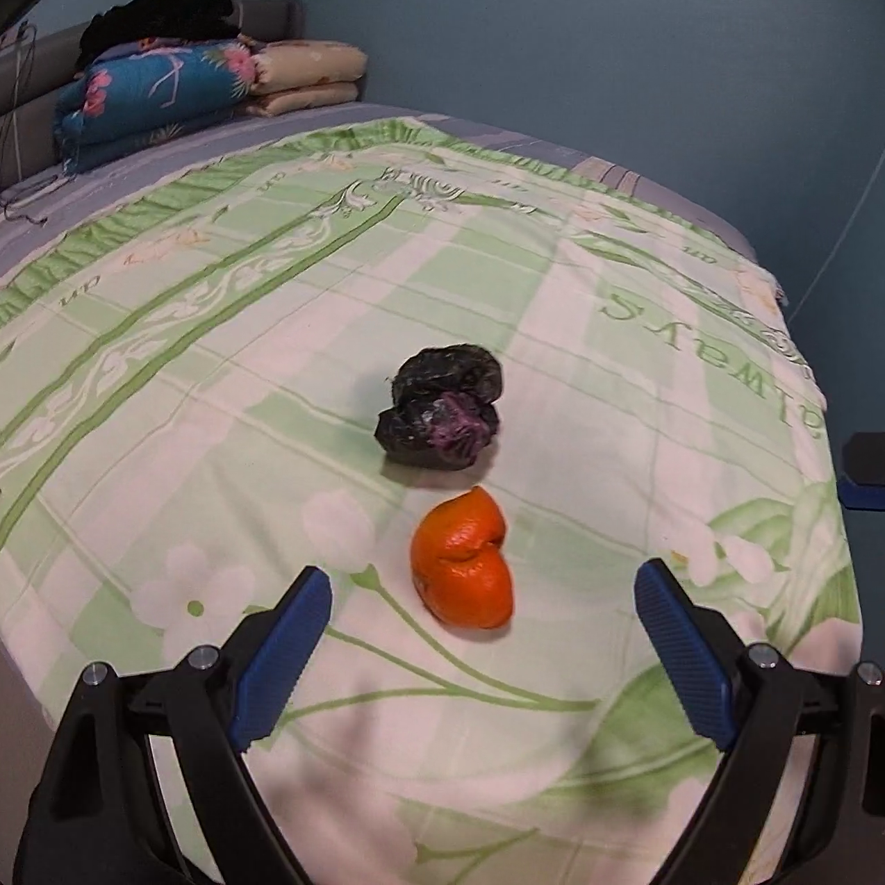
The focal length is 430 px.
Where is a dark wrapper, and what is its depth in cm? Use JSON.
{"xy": [444, 413], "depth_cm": 22.6}
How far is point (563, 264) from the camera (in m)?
0.476
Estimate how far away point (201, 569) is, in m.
0.178
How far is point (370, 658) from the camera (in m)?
0.176
